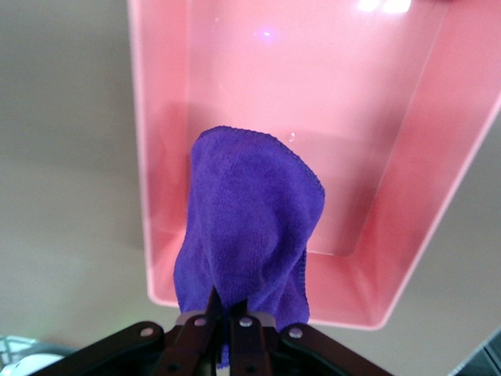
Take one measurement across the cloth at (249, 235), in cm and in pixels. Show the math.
Physical span ≈ 8.6 cm
Edges: (240, 300), (264, 134)
Span in pixels = √((264 - 240)² + (300 - 134)²) = 168 px
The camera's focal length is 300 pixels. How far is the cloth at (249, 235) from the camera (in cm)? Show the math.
Distance from the camera = focal length · physical span / span in pixels = 300 · 8.6 / 168 = 15.4 cm
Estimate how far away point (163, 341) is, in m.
0.111
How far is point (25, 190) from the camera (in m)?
0.372
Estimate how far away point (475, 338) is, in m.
0.473
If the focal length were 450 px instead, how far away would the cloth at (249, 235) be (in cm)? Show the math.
Distance from the camera = focal length · physical span / span in pixels = 450 · 8.6 / 168 = 23.0 cm
